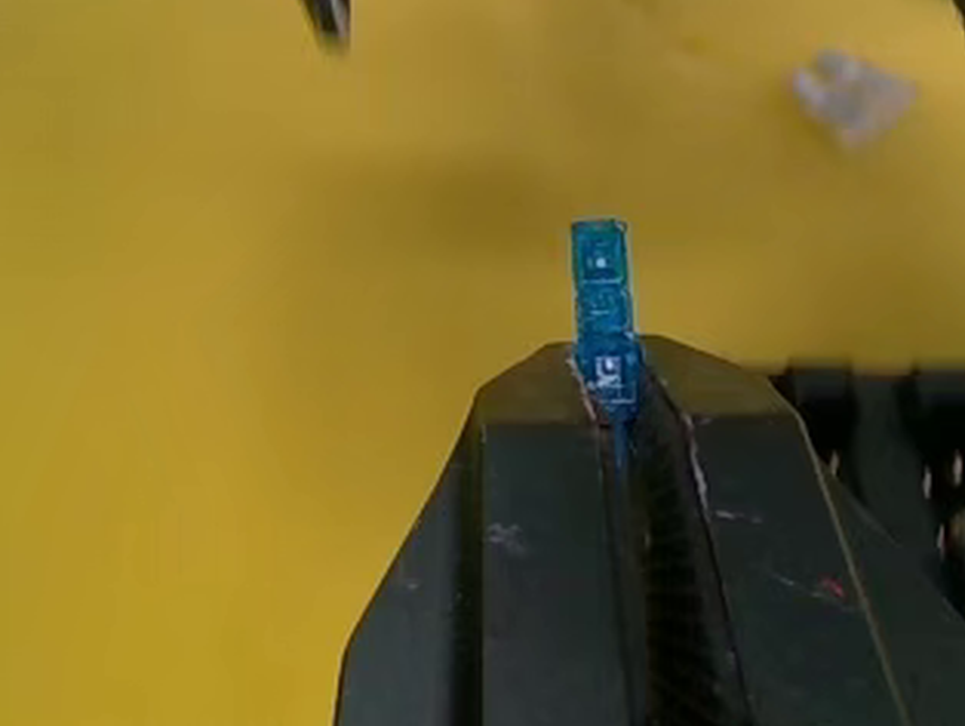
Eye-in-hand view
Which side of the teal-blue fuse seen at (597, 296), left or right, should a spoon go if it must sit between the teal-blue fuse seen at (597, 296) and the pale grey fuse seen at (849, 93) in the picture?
right
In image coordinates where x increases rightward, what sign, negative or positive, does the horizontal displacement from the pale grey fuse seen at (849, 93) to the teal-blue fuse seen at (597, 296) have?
negative
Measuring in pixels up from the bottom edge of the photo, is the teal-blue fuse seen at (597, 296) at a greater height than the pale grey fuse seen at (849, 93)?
no
